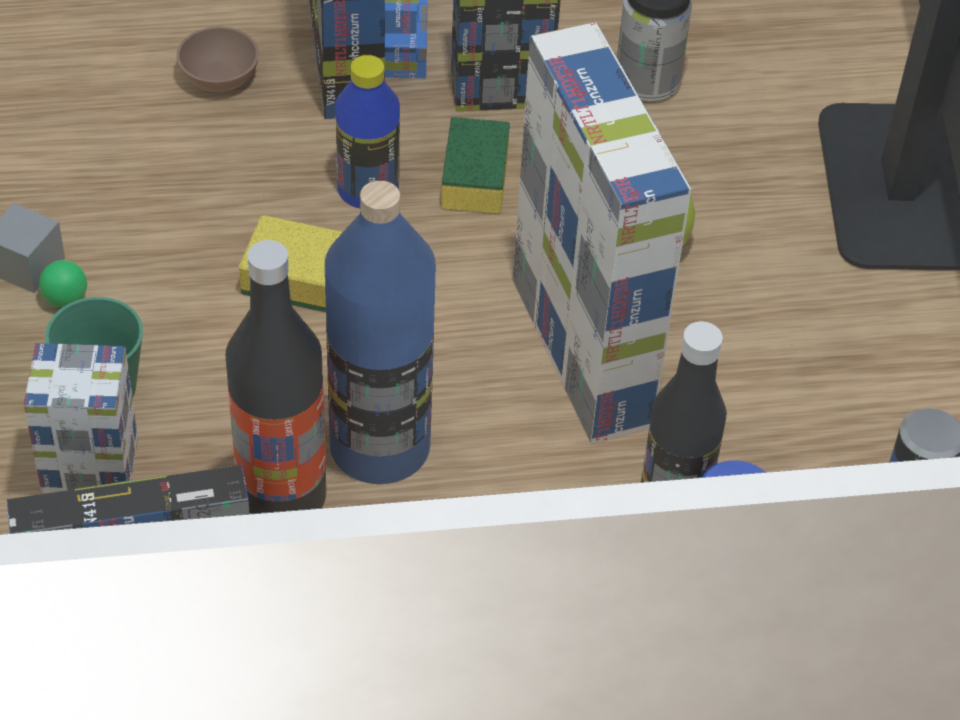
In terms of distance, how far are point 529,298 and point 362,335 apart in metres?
0.300

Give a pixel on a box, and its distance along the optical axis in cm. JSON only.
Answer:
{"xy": [80, 416], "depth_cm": 173.0}

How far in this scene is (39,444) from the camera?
1759 mm

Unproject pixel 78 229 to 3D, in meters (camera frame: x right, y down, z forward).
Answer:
(-0.378, -0.123, 2.013)

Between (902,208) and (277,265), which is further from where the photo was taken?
(902,208)

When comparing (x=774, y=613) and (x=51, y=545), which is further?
(x=774, y=613)

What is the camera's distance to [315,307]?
1.955 m

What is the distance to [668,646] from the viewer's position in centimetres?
126.1

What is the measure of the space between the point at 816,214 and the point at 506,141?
0.307 meters

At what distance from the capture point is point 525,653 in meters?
1.247

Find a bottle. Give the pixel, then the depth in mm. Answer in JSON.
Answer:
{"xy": [380, 341], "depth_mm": 1690}

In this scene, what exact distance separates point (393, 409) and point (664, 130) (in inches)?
20.57

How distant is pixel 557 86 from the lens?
5.649 ft

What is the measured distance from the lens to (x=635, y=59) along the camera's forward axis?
6.922ft

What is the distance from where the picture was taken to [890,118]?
2136 millimetres

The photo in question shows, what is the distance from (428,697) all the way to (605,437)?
2.069 feet

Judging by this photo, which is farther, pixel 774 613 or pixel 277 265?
pixel 277 265

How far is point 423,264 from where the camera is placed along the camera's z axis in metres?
1.667

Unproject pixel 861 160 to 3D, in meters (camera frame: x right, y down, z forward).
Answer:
(0.374, -0.196, 2.096)
